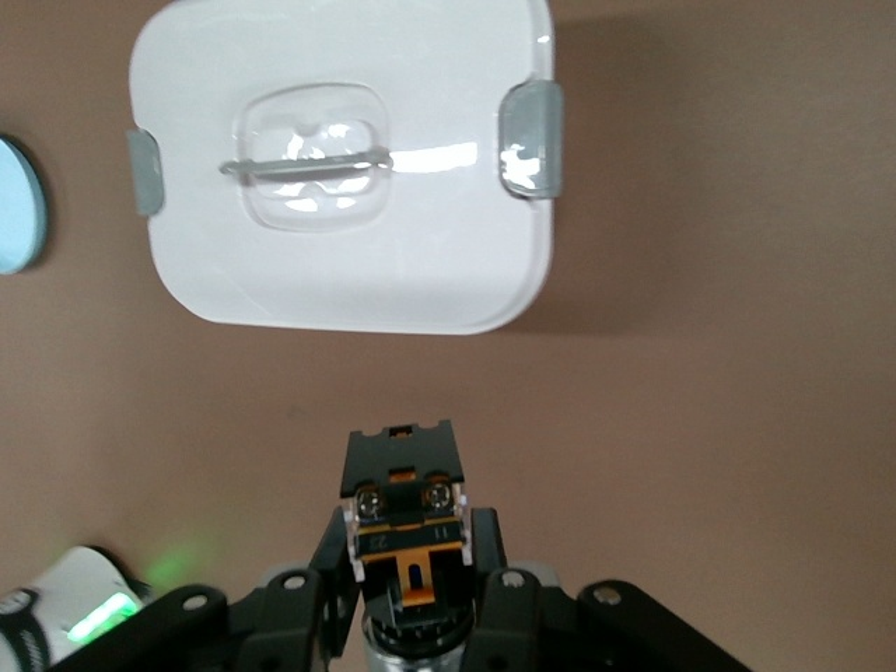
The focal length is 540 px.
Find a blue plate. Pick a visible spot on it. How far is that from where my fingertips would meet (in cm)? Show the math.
Where the fingertips would meet: at (415, 535), depth ≈ 16.4 cm
Blue plate: at (23, 203), depth ≈ 70.8 cm
Forward = object depth - fingertip depth = 70.8 - 16.4 = 54.4 cm
Right of the fingertips ≈ -55.4 cm
Down from the fingertips ≈ -23.7 cm
Total distance = √(forward² + right² + down²) = √(54.4² + (-55.4)² + (-23.7)²) = 81.2 cm
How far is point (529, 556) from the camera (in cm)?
55.1
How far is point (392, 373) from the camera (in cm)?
56.6
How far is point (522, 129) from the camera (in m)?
0.319
